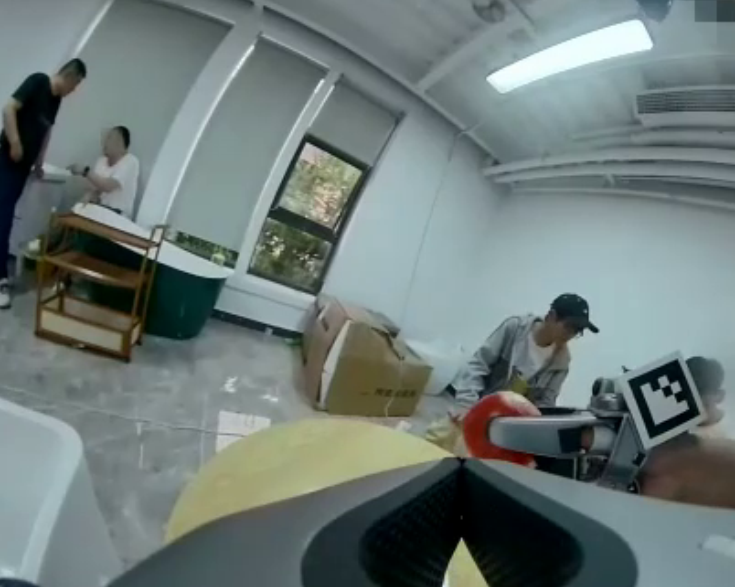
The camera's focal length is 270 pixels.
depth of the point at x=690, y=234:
1.093 meters
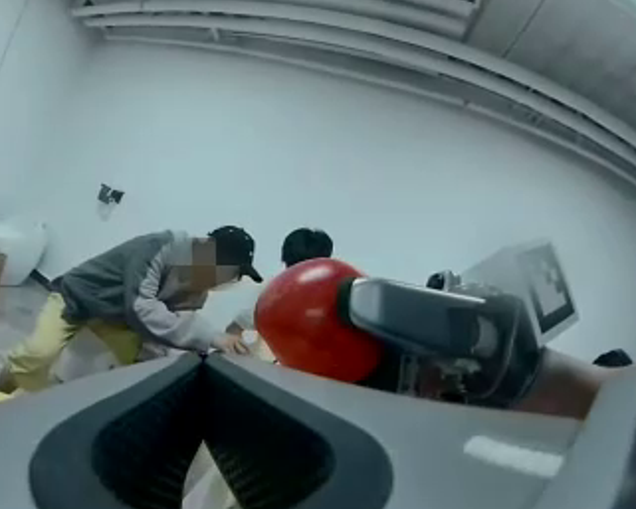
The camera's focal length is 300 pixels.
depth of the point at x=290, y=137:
2.040 meters
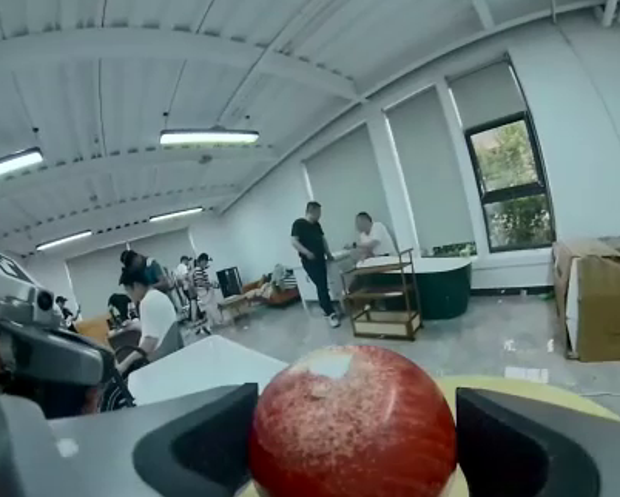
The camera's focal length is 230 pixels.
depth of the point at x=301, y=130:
3.681 meters
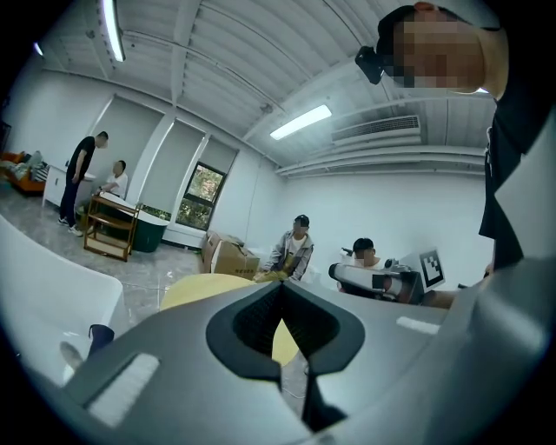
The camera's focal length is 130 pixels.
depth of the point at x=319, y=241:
2.404 meters
